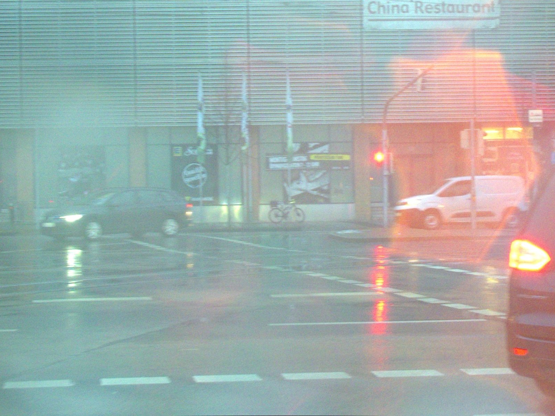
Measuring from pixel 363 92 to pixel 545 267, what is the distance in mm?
49924

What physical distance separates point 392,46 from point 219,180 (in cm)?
1038

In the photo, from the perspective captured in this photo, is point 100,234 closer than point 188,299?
Yes

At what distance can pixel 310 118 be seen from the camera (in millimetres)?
56228

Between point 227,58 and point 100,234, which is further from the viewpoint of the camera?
point 227,58

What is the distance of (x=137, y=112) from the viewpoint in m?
56.1

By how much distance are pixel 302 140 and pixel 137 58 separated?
348 inches

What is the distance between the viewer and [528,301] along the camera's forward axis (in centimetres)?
691

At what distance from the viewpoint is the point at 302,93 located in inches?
2215

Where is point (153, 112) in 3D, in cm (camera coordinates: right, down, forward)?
(-588, -447, 5610)

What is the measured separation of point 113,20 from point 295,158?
10.8 meters

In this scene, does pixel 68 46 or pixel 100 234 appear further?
pixel 68 46

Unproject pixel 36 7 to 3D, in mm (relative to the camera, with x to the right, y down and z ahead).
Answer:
(-11338, -9406, 55899)

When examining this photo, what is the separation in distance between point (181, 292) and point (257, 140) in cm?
822

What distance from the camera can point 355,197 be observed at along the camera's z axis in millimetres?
56923

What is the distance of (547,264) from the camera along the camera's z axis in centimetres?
673

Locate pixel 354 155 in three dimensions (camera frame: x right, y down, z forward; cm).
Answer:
(371, -251, 5701)

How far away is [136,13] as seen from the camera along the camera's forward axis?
56.0 meters

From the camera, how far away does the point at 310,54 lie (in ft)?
184

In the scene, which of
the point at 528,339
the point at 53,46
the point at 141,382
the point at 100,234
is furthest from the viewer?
the point at 53,46

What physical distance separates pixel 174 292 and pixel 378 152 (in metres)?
11.8

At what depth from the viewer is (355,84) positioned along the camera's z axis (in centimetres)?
5621

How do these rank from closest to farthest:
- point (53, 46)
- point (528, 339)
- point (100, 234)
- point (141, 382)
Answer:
point (528, 339), point (141, 382), point (100, 234), point (53, 46)
